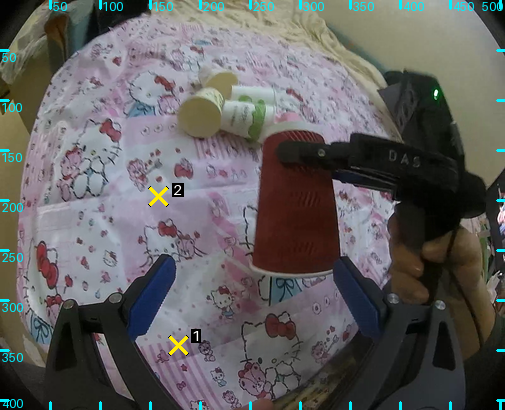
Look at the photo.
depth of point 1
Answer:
14.3 cm
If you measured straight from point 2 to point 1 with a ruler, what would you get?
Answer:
17.8 cm
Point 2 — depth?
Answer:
22.6 cm
